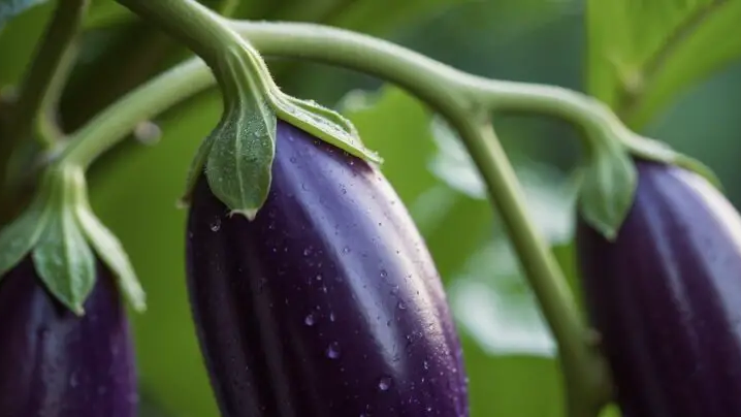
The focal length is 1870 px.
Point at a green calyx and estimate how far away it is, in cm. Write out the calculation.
Position in the image: (258, 128)
Endpoints: (232, 213), (270, 73)
Size in pixels = √((270 - 232)² + (213 - 73)²) = 145 px
True size ≈ 3.7 cm
Distance = focal length × true size / size in pixels = 1870 × 3.7 / 145 = 47.7 cm
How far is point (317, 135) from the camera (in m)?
0.489
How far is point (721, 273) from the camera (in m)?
0.560
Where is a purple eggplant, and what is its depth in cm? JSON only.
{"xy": [329, 350], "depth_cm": 47.7}
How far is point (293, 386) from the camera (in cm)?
47.9
